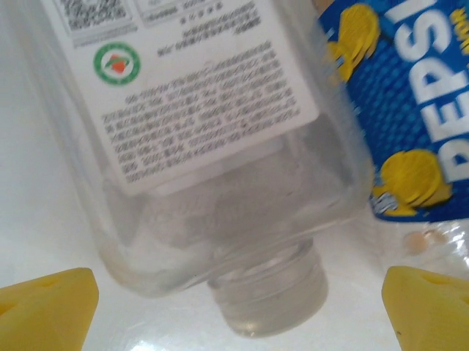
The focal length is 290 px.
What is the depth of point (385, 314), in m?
0.13
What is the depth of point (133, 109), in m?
0.08
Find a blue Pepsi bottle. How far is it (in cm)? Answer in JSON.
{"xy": [410, 124], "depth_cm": 8.6}
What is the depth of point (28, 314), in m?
0.07
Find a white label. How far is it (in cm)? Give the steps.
Pixel: (198, 110)
Opposite edges: (85, 100), (279, 18)
Apparent size = √((279 − 85)² + (100 − 18)²) = 211 px
True size ≈ 6.2 cm
Distance = focal length × true size ÷ apparent size = 290 × 6.2 ÷ 211 = 8.5 cm
